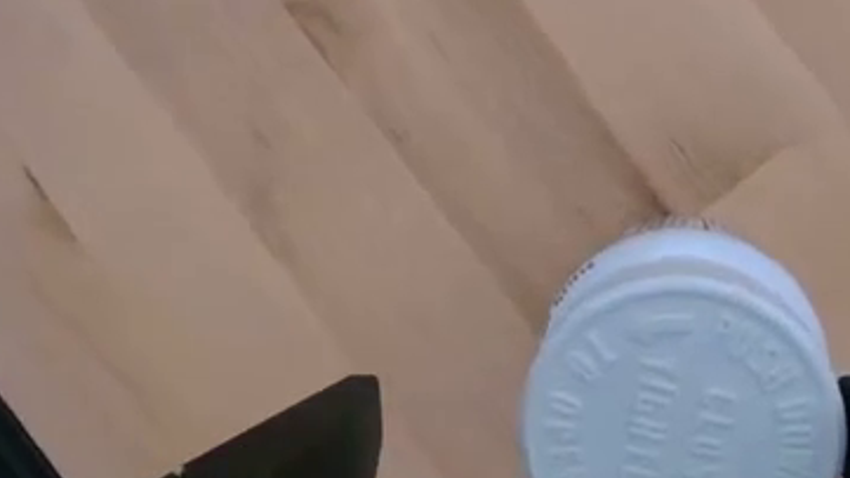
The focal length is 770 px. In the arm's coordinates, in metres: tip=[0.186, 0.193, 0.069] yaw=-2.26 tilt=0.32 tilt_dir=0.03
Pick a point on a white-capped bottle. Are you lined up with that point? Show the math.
White-capped bottle: at (681, 406)
Going straight down, the gripper lands at: (616, 403)
Gap right in the image ≈ 0.009 m
Gap up in the image ≈ 0.003 m
Image right, in the arm's axes = (cos(yaw), sin(yaw)) = (cos(-2.26), sin(-2.26)) = (-0.636, -0.772)
Image up, in the arm's axes = (-sin(yaw), cos(yaw)) = (0.772, -0.636)
Move = gap right · image right + gap up · image up = 0.009 · (-0.636, -0.772) + 0.003 · (0.772, -0.636) = (-0.003, -0.009) m
Target = tip + move = (0.186, 0.193) + (-0.003, -0.009) = (0.183, 0.184) m
Length of the move = √((-0.003)² + (-0.009)²) = 0.009 m
Lined up (within 0.02 m)? 0.009 < 0.02, so yes
